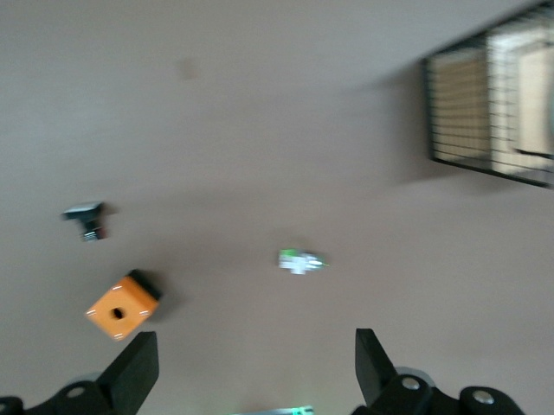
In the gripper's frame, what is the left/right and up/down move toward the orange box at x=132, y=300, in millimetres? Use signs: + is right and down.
(-221, 109)
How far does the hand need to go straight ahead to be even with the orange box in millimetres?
349
